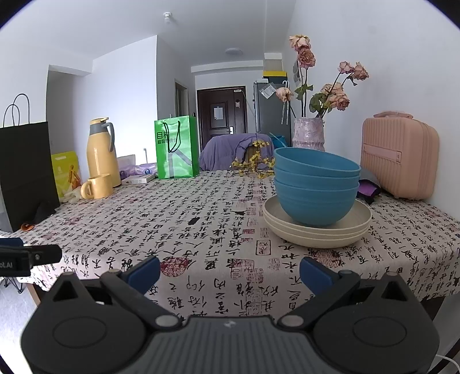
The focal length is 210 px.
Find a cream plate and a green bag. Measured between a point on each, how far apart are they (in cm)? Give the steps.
Cream plate: at (352, 220), depth ~ 34.7 cm
Green bag: at (176, 138), depth ~ 85.2 cm
Difference across the image ~ 55.2 cm
Depth difference = 85.2 - 34.7 = 50.5 cm
Distance = sqrt(difference across the image**2 + depth difference**2) = sqrt(55.2**2 + 50.5**2) = 74.8 cm
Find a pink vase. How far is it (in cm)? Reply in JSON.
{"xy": [309, 130], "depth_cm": 74.5}
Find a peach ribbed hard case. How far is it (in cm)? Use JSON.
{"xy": [400, 150], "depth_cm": 42.3}
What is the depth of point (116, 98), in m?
2.719
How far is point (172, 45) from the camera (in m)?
2.824
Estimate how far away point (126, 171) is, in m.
0.927
